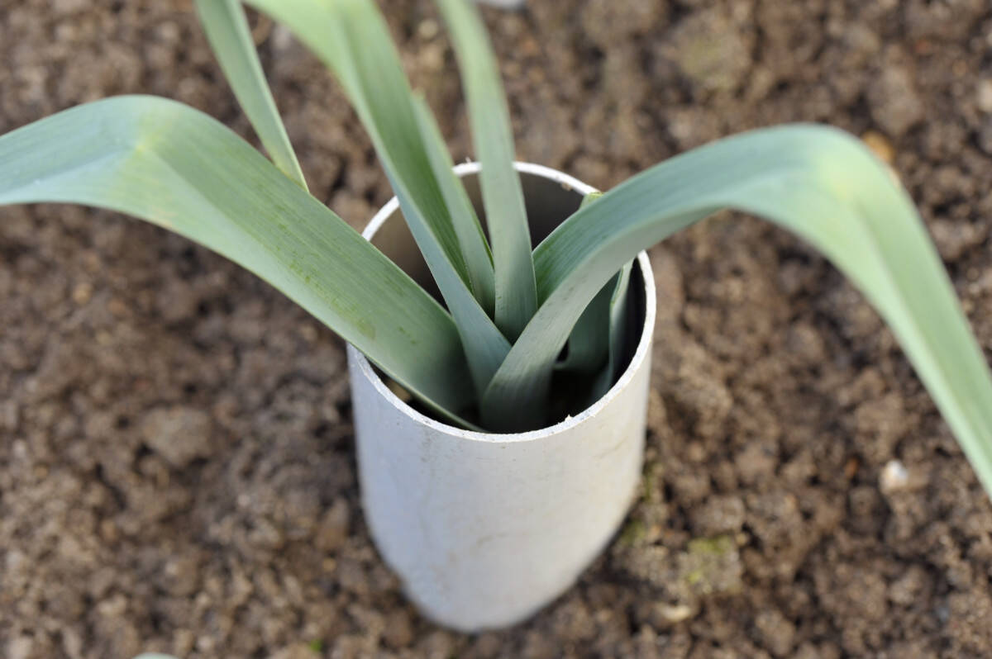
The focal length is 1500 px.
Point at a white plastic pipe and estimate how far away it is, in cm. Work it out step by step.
Location: (495, 485)
Endpoints: (475, 628), (539, 168)
Apparent size = √((539 − 475)² + (628 − 168)²) = 464 px
Physical size ≈ 17.9 cm
Depth = focal length × physical size / apparent size = 1500 × 17.9 / 464 = 57.9 cm
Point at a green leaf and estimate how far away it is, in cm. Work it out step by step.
Location: (458, 210)
Endpoints: (418, 97), (492, 313)
Apparent size = √((492 − 418)² + (313 − 97)²) = 228 px
Physical size ≈ 7.2 cm
Depth = focal length × physical size / apparent size = 1500 × 7.2 / 228 = 47.4 cm
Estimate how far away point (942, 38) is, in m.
0.737
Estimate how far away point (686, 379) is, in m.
0.688
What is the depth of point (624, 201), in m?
0.456
